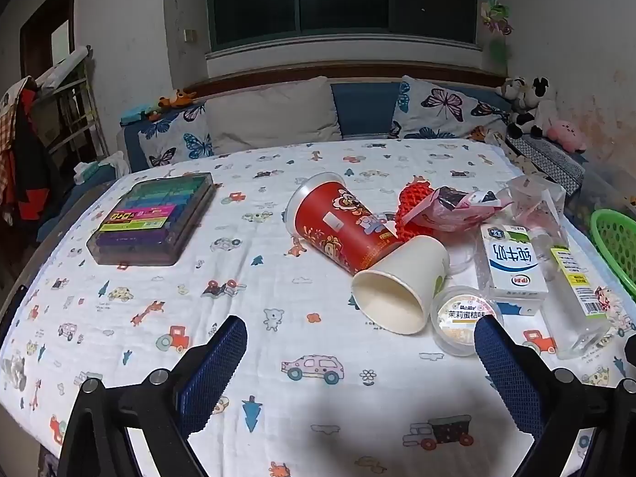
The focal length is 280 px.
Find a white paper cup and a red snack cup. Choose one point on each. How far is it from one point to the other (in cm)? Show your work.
White paper cup: at (395, 294), depth ≈ 26.6 cm
Red snack cup: at (324, 213), depth ≈ 28.9 cm
Difference across the image ≈ 10.6 cm
Depth difference = 28.9 - 26.6 = 2.3 cm
Straight-line distance = sqrt(difference across the image^2 + depth difference^2) = sqrt(10.6^2 + 2.3^2) = 10.8 cm
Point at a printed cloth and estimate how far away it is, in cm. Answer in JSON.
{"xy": [403, 427], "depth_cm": 18.1}
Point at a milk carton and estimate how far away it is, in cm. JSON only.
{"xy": [507, 265], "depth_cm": 26.0}
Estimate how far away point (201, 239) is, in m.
0.370
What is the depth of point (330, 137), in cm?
118.8
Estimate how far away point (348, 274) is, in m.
0.312
